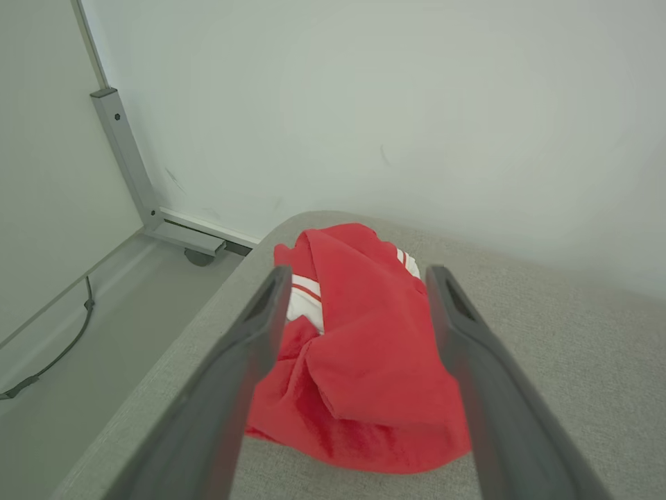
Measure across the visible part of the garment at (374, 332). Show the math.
True size ≈ 17.2 cm
Edges: (353, 468), (389, 243)
Apparent size = sqrt((389 - 353)^2 + (468 - 243)^2) = 228 px
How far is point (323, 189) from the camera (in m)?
0.58
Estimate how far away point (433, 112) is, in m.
0.45
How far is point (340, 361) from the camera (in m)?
0.20
